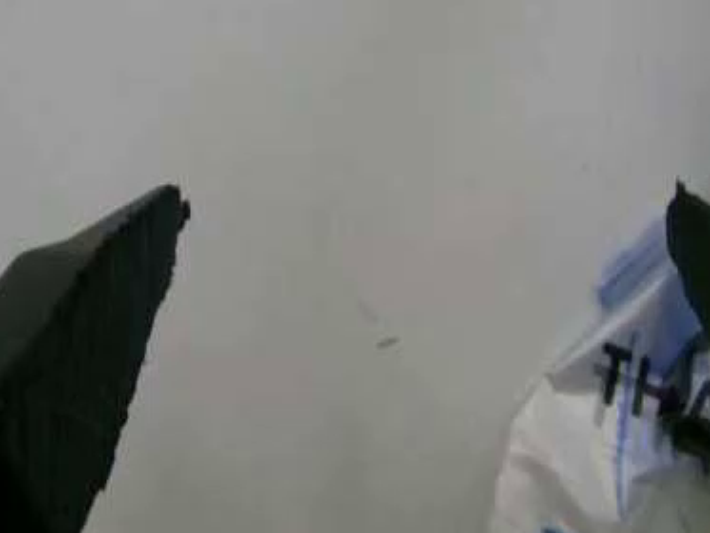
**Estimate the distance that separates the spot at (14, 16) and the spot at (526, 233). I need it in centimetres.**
31.5 cm

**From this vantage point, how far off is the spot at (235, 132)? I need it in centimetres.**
36.2 cm

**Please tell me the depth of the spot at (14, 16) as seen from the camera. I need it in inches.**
13.2 in

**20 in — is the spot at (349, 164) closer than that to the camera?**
Yep

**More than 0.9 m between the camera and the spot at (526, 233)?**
Nope

